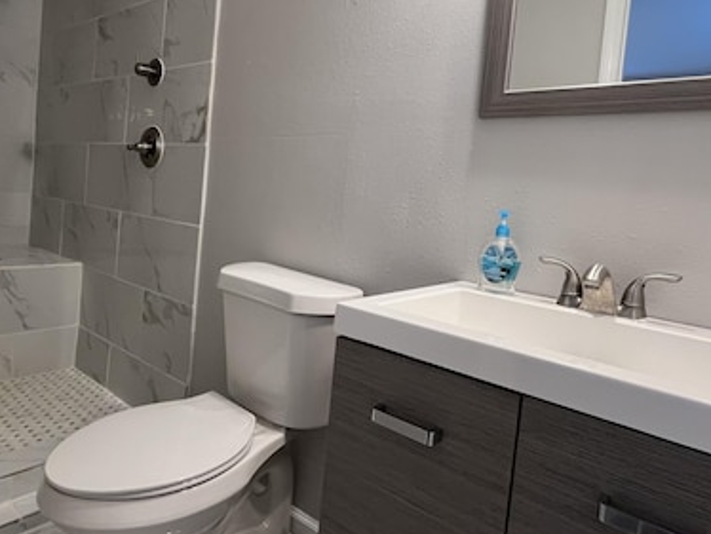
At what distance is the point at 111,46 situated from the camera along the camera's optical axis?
2043mm

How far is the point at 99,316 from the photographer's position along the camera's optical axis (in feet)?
7.06

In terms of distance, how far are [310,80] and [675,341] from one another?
106cm

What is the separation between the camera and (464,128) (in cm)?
116

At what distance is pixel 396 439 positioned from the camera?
80 centimetres

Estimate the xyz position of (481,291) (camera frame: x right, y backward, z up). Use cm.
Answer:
(26, -111, -5)

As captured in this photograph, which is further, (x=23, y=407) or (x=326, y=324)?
(x=23, y=407)

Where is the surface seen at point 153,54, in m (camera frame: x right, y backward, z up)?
(-0.79, -1.85, 0.83)

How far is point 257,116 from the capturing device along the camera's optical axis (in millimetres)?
1542

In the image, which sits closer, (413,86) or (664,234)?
(664,234)

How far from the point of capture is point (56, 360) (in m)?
2.25

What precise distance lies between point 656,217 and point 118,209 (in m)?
1.87

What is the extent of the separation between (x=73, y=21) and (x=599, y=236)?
97.3 inches

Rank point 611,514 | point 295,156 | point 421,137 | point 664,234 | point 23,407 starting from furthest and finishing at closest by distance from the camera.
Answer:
point 23,407 > point 295,156 > point 421,137 > point 664,234 > point 611,514

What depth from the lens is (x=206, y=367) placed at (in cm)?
173

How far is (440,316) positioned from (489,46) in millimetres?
591

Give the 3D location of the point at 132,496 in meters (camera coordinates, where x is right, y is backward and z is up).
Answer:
(-0.44, -0.99, -0.44)

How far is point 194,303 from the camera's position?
176 cm

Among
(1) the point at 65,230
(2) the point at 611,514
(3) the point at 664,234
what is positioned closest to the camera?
(2) the point at 611,514

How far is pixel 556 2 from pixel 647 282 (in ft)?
1.92

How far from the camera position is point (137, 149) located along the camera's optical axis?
186cm

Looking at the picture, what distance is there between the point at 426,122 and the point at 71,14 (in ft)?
6.77
